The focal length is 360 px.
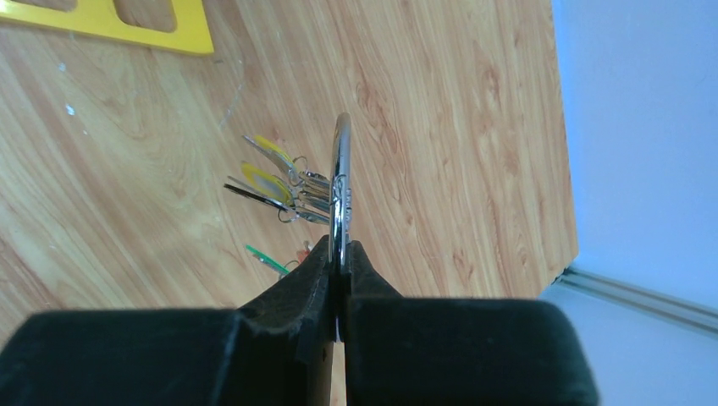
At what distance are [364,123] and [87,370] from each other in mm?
344

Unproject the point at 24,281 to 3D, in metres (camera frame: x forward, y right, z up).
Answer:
(0.235, -0.215, -0.052)

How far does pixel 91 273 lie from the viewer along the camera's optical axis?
254 mm

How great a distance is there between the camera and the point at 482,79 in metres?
0.444

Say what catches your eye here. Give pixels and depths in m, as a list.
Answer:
- keys (274, 181): 0.318 m

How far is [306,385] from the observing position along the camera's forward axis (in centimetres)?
6.1

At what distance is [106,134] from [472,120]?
0.377m

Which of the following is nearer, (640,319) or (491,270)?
(491,270)

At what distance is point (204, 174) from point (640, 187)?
0.586 m

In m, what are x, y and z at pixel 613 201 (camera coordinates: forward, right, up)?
(0.564, 0.404, -0.001)

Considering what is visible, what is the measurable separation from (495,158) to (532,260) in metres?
0.198

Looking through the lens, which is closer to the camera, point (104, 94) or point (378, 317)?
point (378, 317)

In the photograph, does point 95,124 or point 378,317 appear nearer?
point 378,317

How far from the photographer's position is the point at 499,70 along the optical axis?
0.459 metres

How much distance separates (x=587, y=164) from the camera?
1.869 feet

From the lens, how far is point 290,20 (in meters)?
0.305

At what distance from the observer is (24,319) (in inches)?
9.35

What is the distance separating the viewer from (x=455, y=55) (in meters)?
0.414
